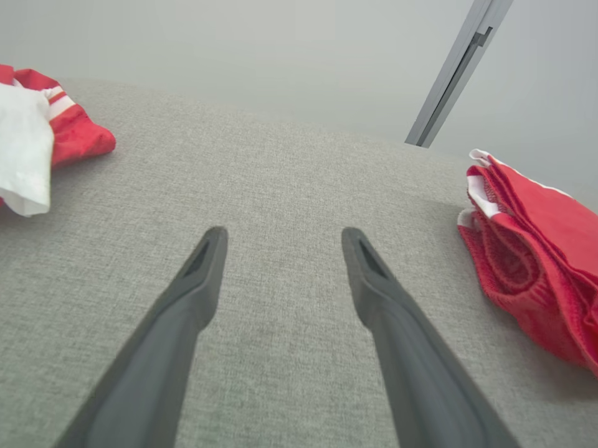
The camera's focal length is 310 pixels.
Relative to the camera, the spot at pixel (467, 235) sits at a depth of 24.4 centimetres.
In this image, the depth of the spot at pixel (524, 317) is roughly 18.1 centimetres.
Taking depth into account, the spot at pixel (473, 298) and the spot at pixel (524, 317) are 2.9 centimetres apart.
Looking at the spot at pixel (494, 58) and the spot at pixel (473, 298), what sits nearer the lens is the spot at pixel (473, 298).
